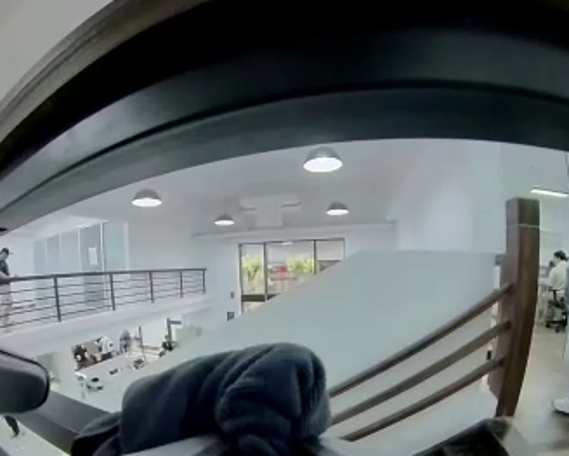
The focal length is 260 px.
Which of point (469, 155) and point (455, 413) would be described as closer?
point (455, 413)

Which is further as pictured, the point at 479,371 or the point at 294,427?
the point at 479,371

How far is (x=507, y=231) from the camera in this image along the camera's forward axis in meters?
1.282

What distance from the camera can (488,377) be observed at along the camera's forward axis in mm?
1190

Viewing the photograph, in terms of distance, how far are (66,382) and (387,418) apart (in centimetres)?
531.0

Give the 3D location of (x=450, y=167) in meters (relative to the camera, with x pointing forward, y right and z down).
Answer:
(2.718, 1.778, -0.739)

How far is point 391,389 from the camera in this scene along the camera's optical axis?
1276 mm

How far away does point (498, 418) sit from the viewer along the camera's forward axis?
999 millimetres

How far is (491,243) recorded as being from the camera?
2.114m

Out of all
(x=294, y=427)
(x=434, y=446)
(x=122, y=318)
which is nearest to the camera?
(x=294, y=427)

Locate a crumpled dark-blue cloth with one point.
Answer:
(229, 387)

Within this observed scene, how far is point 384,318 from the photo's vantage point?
4.537ft

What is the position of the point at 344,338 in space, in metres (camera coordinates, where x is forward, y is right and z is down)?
(1.420, 0.360, 0.633)

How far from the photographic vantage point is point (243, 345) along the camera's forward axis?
1.590 meters

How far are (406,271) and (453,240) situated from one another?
1.706m

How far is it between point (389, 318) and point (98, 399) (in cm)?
284.5

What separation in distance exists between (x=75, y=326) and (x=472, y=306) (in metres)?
5.536

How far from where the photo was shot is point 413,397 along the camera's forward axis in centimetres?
123.5
